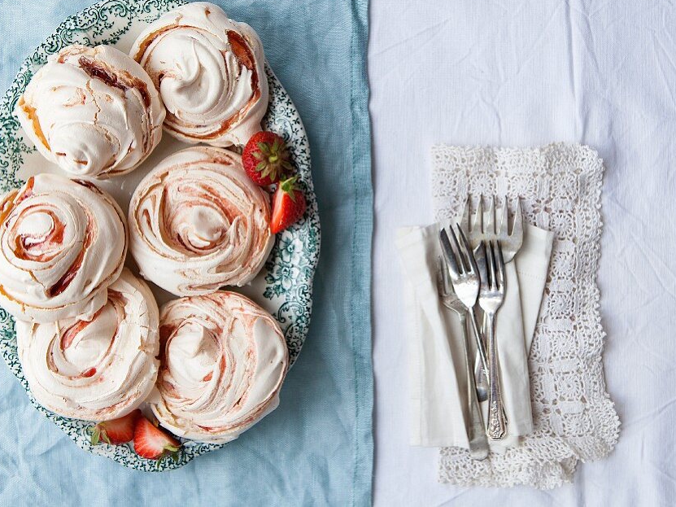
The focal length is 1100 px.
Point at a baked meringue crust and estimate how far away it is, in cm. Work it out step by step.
Location: (95, 355)
Opposite edges: (32, 394), (158, 316)
Size in pixels = sqrt((158 - 32)^2 + (394 - 316)^2) = 148 px
True size ≈ 10.5 cm
Depth = focal length * true size / size in pixels = 1100 * 10.5 / 148 = 78.0 cm
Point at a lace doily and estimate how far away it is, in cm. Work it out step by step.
Location: (561, 312)
Opposite edges: (531, 149), (558, 485)
Size in pixels = sqrt((558 - 531)^2 + (485 - 149)^2) = 337 px
True size ≈ 26.4 cm
Depth = focal length * true size / size in pixels = 1100 * 26.4 / 337 = 86.2 cm
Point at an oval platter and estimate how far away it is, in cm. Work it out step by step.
Location: (27, 160)
Opposite edges: (63, 24), (238, 440)
Size in pixels = sqrt((238 - 63)^2 + (440 - 24)^2) = 451 px
True size ≈ 33.6 cm
Depth = focal length * true size / size in pixels = 1100 * 33.6 / 451 = 82.0 cm
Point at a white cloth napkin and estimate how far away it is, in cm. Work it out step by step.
Location: (448, 340)
Opposite edges: (455, 446), (527, 226)
Size in pixels = sqrt((527 - 455)^2 + (446 - 226)^2) = 231 px
True size ≈ 17.9 cm
Depth = focal length * true size / size in pixels = 1100 * 17.9 / 231 = 85.2 cm
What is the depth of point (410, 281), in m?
0.855
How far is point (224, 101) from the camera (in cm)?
79.0
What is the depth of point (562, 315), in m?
0.862
